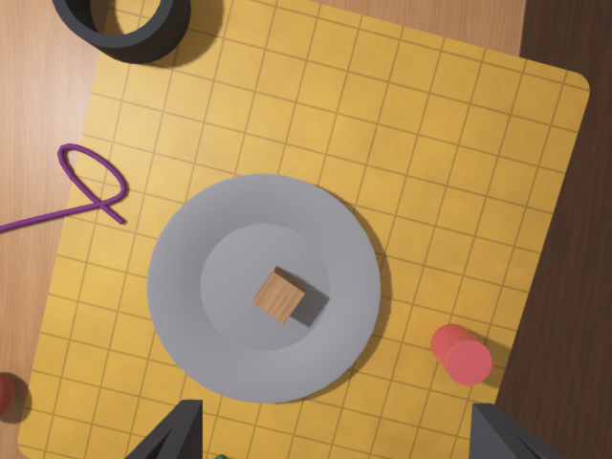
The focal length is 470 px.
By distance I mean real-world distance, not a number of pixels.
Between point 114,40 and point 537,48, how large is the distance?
126.0 centimetres

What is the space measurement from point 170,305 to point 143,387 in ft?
0.281

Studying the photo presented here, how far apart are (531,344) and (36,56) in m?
1.384

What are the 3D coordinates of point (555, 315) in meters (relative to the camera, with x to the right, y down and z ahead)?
(0.713, 0.245, 1.351)

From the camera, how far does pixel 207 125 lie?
0.407 metres

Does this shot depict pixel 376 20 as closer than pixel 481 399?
Yes

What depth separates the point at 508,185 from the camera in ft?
1.349

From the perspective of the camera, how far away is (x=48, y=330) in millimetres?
423

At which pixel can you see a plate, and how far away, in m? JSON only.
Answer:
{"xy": [233, 266], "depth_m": 0.414}

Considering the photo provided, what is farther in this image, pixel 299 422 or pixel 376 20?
pixel 299 422

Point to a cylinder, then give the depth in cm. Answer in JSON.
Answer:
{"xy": [461, 354], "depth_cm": 37.7}

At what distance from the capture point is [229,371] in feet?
1.359

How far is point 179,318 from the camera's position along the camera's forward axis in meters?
0.410

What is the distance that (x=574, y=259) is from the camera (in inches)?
52.62

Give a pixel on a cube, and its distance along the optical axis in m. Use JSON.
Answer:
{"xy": [279, 295], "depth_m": 0.384}

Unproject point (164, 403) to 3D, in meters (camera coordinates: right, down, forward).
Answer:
(-0.128, 0.158, 0.429)

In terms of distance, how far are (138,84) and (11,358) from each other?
27.1cm

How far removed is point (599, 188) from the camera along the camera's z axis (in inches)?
51.90

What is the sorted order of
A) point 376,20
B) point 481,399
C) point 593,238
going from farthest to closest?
point 593,238 > point 481,399 > point 376,20

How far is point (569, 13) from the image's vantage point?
1275 mm
